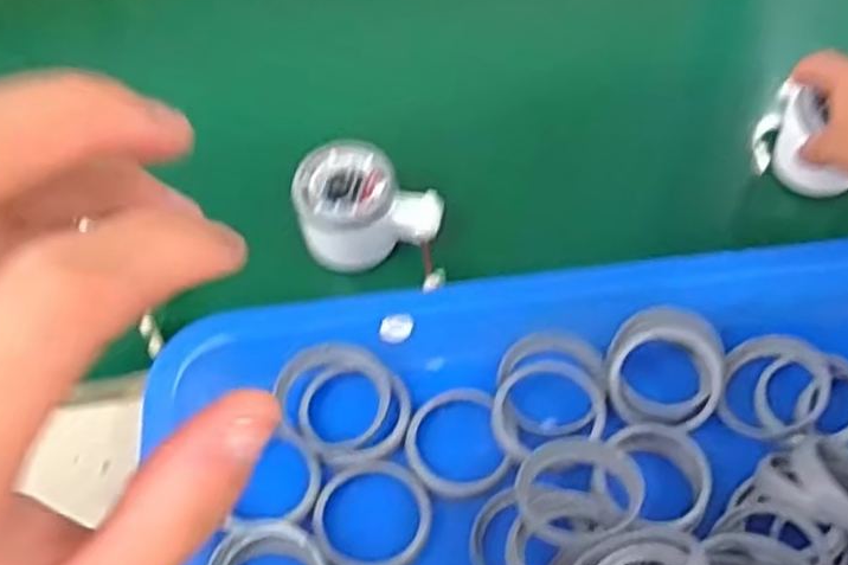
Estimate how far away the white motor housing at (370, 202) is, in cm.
52.9
